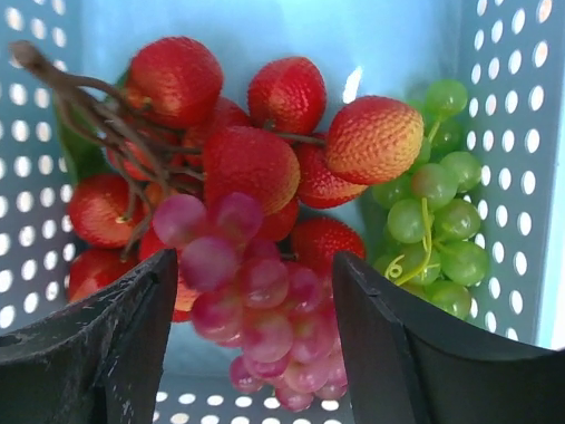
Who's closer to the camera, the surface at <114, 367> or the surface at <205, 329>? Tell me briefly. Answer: The surface at <114, 367> is closest.
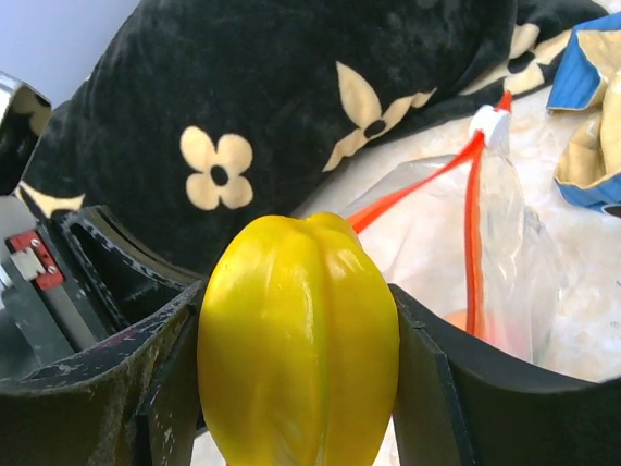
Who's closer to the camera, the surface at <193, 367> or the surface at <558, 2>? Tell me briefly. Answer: The surface at <193, 367> is closest.
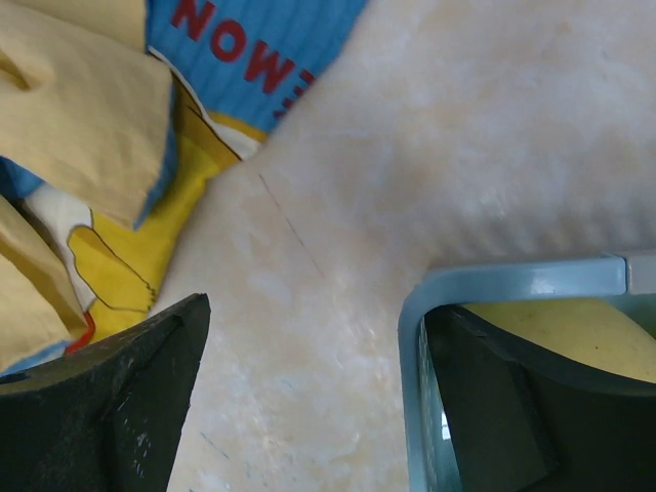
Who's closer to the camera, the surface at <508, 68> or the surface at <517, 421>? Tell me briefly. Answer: The surface at <517, 421> is closest.
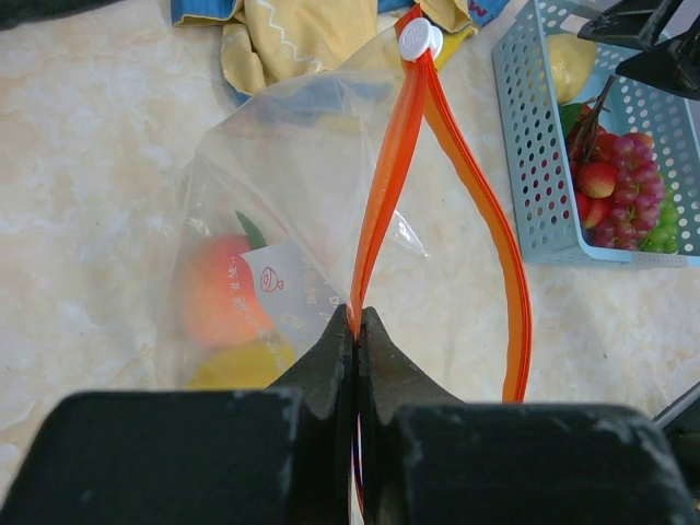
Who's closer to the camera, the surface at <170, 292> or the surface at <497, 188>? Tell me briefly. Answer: The surface at <170, 292> is closest.
